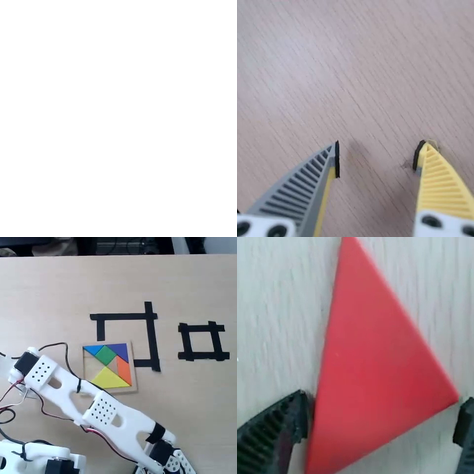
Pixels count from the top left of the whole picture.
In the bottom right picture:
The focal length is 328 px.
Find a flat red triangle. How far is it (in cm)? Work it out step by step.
Position in the image: (378, 370)
Opposite edges: (322, 357), (447, 377)
Apparent span = √((447 − 322)² + (377 − 357)²) = 127 px
True span ≈ 4.6 cm
Distance = focal length × true span / apparent span = 328 × 4.6 / 127 = 11.9 cm
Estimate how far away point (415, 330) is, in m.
0.111
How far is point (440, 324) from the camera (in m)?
0.114
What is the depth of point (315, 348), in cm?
11.5
